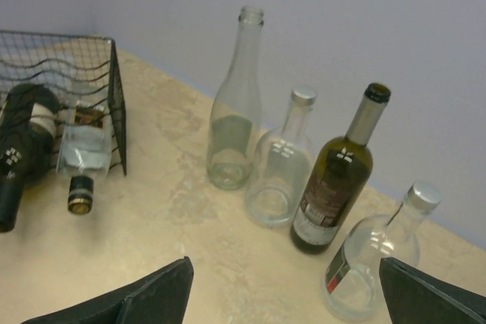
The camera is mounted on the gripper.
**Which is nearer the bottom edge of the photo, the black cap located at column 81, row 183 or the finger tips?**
the finger tips

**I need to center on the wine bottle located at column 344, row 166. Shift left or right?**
right

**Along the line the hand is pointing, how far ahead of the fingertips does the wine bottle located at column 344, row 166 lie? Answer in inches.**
9.1

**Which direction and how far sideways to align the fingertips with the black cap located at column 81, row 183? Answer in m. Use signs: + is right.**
-0.284

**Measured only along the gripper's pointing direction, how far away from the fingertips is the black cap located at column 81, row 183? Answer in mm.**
250

